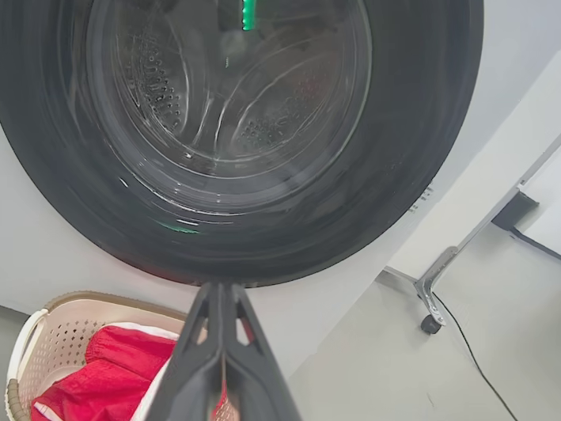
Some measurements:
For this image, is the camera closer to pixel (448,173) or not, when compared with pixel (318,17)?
no
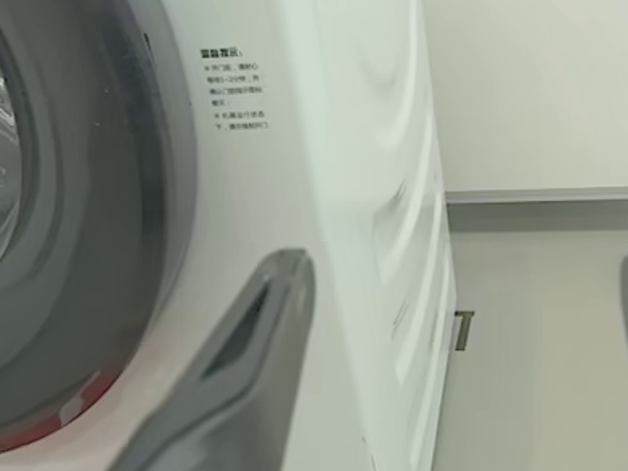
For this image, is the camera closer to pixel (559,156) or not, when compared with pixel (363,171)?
no
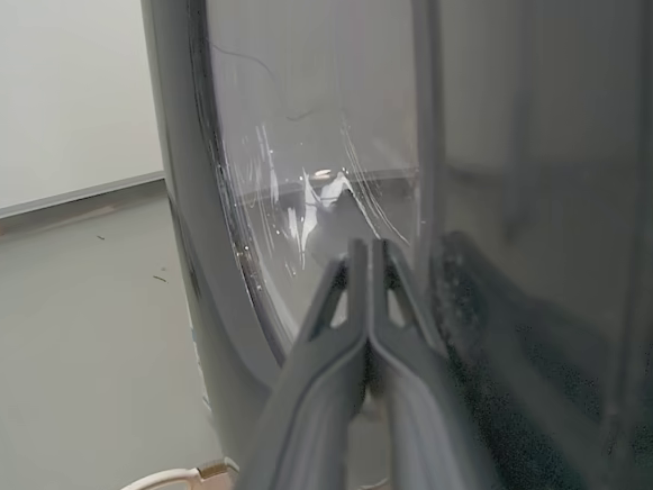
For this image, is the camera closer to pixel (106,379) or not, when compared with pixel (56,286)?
yes
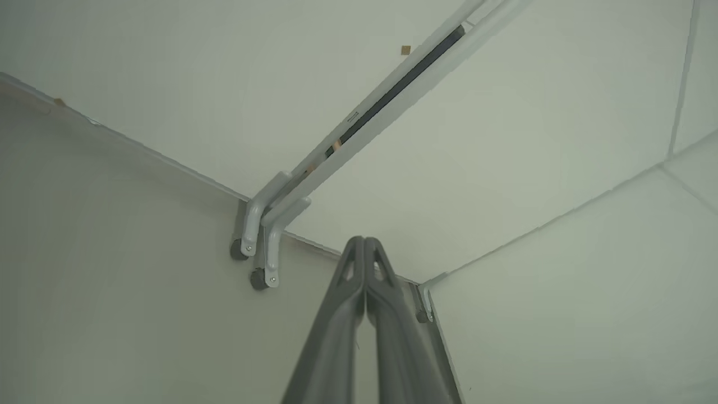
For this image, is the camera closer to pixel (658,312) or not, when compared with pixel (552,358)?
yes
